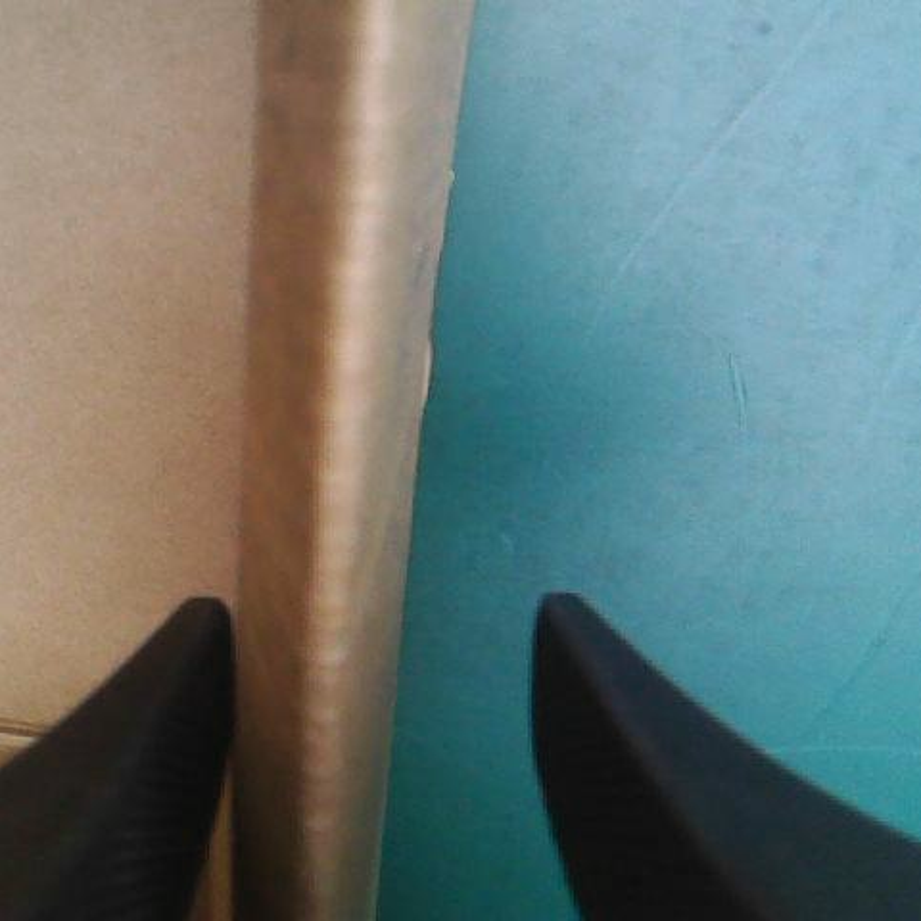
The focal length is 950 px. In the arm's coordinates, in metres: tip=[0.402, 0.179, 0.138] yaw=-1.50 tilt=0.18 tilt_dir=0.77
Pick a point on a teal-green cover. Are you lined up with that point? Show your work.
Teal-green cover: at (705, 411)
Where the gripper would land: (403, 533)
Error right in the image ≈ 0.049 m
Error up in the image ≈ 0.026 m
Image right, in the arm's axes = (cos(yaw), sin(yaw)) = (cos(-1.50), sin(-1.50)) = (0.071, -0.997)
Image up, in the arm's axes = (-sin(yaw), cos(yaw)) = (0.997, 0.071)
Move = error right × image right + error up × image up = 0.049 × (0.071, -0.997) + 0.026 × (0.997, 0.071) = (0.029, -0.047) m
Goal = tip + move = (0.402, 0.179) + (0.029, -0.047) = (0.431, 0.132) m
Distance to move = √(0.029² + (-0.047)²) = 0.055 m
Lined up (within 0.02 m)? 0.055 ≥ 0.02, so no
